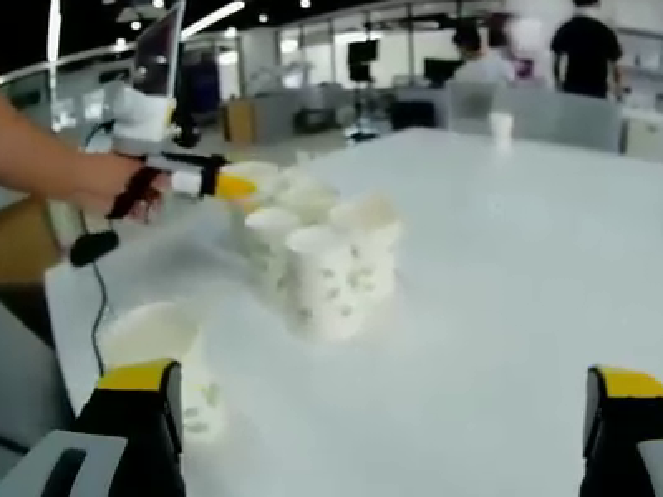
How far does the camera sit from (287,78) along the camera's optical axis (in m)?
5.10

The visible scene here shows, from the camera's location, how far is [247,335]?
1.019 feet

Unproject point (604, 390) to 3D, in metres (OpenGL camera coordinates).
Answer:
(0.076, -0.044, -0.073)

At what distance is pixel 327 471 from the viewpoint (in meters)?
0.18

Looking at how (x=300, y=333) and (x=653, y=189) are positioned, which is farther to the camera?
(x=653, y=189)

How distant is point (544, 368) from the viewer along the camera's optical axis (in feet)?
0.73

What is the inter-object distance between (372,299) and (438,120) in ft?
13.36

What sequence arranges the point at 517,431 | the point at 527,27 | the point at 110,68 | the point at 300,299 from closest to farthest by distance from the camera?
1. the point at 517,431
2. the point at 300,299
3. the point at 527,27
4. the point at 110,68

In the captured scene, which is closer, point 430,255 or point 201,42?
point 430,255

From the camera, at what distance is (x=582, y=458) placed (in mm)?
148

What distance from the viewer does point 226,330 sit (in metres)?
0.32

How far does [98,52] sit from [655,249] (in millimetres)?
6944

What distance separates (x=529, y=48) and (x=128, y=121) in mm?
3109

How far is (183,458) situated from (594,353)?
322 millimetres

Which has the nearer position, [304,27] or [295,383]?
[295,383]

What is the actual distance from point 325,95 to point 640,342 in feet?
18.44

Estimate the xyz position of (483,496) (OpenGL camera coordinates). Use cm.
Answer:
(7.9, -14.7, -15.0)

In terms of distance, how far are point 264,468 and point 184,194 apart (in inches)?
10.94

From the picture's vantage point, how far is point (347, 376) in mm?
256

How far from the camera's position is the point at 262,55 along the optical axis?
203.59 inches

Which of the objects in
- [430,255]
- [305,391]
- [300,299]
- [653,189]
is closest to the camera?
[305,391]

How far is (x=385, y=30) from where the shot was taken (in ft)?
15.94

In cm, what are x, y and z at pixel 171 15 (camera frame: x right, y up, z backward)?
(-32.2, 42.2, -50.3)
